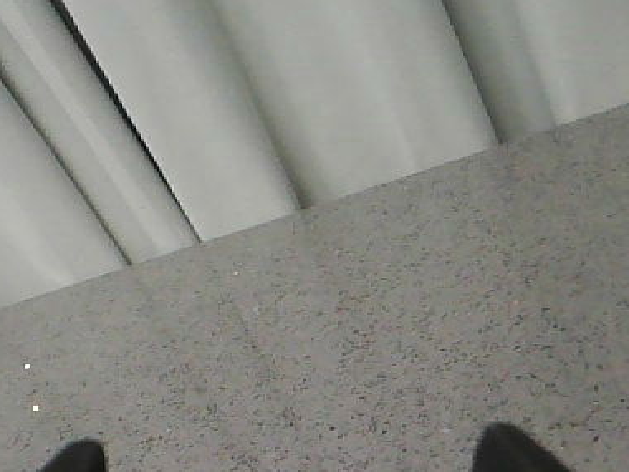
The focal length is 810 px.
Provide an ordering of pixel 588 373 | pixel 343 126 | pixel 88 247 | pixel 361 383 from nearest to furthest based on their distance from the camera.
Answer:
1. pixel 588 373
2. pixel 361 383
3. pixel 343 126
4. pixel 88 247

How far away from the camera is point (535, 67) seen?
59.9 centimetres

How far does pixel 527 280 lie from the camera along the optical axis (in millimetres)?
468

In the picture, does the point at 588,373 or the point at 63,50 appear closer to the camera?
the point at 588,373

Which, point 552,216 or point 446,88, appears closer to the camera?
point 552,216

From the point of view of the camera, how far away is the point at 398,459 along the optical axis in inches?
15.27

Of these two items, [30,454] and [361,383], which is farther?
[30,454]

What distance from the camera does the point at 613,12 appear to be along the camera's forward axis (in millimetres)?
568

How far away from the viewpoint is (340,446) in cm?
41.2

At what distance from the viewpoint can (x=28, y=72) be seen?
0.649 meters

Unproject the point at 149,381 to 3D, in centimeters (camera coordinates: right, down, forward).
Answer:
(-11.1, 9.8, 54.0)

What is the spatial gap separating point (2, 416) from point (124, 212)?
0.203 m

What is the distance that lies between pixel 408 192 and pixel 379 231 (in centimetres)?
5.0

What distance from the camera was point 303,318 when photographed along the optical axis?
529mm

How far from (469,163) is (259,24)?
0.192 m

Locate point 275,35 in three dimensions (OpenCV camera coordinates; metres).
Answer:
(-0.030, -0.153, 0.628)

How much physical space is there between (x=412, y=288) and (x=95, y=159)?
315 mm

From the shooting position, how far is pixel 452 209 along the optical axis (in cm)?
57.2

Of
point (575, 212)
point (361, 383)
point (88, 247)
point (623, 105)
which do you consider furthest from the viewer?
point (88, 247)

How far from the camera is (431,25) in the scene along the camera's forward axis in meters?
0.588

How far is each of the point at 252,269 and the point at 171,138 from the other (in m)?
0.127

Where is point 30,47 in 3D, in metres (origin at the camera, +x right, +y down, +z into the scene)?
(-0.217, -0.144, 0.624)

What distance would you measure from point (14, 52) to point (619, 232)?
0.469 m
